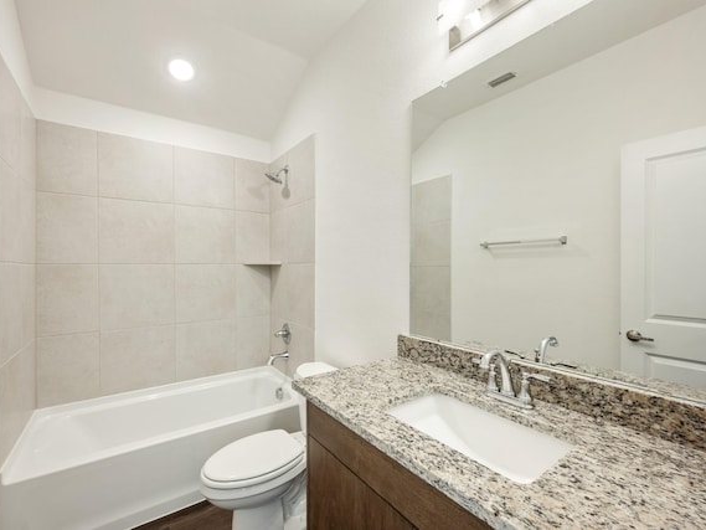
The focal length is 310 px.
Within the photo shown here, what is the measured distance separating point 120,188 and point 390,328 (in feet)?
6.29

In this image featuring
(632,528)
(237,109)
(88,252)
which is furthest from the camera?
(237,109)

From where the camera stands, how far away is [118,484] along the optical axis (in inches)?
57.9

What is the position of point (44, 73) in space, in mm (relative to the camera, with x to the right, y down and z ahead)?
(-1726, -1065, 1731)

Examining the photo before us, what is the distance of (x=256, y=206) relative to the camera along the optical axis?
8.26 feet

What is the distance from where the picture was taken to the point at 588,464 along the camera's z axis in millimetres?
626

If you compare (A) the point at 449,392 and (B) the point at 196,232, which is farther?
(B) the point at 196,232

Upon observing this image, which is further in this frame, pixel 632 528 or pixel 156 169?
pixel 156 169

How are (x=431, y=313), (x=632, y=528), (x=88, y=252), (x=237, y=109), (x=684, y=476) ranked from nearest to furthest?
(x=632, y=528)
(x=684, y=476)
(x=431, y=313)
(x=88, y=252)
(x=237, y=109)

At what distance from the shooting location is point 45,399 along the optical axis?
179 centimetres

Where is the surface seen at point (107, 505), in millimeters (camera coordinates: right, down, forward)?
(-1150, 1125, 1453)

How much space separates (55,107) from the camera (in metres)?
1.82

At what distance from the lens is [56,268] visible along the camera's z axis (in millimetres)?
1820

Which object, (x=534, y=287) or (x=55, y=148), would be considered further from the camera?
(x=55, y=148)

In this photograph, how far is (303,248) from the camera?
2.11 metres

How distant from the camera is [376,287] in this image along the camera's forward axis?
1519 mm

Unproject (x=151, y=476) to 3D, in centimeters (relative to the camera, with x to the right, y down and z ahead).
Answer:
(-100, 105, 154)

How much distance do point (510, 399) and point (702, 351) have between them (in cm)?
43

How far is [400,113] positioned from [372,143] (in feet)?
0.65

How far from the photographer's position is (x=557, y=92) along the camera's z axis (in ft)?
3.07

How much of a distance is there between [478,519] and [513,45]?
124 centimetres

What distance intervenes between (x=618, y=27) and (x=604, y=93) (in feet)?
0.50

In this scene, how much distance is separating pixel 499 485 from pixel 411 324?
817 millimetres
